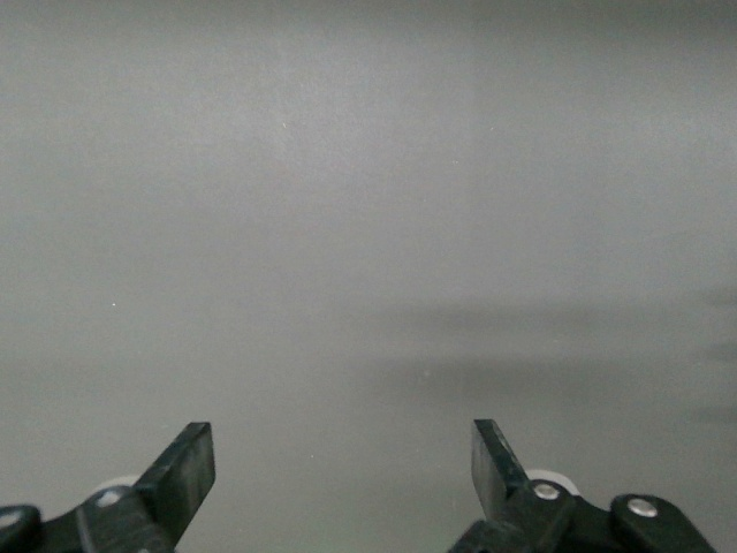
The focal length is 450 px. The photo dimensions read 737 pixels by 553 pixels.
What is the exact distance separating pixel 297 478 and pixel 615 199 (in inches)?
20.17

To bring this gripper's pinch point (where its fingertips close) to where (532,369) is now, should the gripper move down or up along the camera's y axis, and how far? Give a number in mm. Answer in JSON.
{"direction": "down", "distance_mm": 43}

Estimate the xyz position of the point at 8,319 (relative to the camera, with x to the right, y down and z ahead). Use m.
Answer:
(-0.454, 0.048, 0.553)

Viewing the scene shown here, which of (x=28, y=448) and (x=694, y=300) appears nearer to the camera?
(x=694, y=300)

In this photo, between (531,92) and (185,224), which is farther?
(185,224)

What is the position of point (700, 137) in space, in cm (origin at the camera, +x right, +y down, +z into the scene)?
(35.7, -15.6, 48.0)

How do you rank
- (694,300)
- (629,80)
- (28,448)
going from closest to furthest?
(629,80) → (694,300) → (28,448)

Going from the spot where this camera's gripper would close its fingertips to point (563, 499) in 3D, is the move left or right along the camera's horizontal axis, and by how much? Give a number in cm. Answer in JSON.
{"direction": "right", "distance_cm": 5.4}

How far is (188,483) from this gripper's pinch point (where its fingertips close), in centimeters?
5.5

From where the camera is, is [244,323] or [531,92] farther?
[244,323]

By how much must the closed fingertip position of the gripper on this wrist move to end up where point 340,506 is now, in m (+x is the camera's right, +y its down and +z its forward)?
(-0.031, 0.232, 0.416)

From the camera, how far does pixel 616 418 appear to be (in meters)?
0.543

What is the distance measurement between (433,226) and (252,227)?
209 millimetres

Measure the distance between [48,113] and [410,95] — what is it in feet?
1.348

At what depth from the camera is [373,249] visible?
1.698 ft

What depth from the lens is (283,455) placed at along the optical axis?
0.571 m

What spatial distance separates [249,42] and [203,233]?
8.56 inches

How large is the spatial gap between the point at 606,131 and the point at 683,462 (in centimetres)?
41.5

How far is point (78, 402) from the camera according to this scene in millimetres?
570

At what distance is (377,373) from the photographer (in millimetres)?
545

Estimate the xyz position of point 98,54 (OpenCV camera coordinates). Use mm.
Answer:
(-304, -252, 491)

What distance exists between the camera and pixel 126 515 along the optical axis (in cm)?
9.8

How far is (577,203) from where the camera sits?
0.498m

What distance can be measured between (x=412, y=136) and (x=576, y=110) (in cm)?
17.9

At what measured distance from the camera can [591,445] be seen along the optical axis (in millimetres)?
550

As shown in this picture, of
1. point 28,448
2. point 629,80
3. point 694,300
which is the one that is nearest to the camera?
point 629,80

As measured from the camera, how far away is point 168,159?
0.508m
